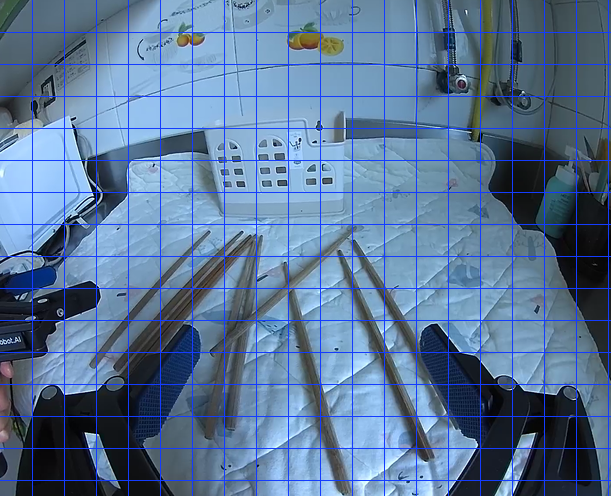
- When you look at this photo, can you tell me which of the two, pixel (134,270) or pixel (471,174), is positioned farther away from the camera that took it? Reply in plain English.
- My answer is pixel (471,174).
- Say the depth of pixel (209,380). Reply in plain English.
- 0.192 metres or so.
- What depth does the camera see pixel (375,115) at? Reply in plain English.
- About 0.447 metres.
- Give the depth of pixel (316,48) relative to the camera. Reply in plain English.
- Looks like 0.384 metres.
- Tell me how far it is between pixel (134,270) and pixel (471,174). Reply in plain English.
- Roughly 0.591 metres.
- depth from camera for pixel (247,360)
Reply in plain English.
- It's roughly 0.209 metres from the lens.
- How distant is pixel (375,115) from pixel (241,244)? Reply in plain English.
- It comes to 0.338 metres.
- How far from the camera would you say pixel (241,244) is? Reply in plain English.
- Estimated at 0.336 metres.
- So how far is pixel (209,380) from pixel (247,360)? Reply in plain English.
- Somewhere around 0.038 metres.
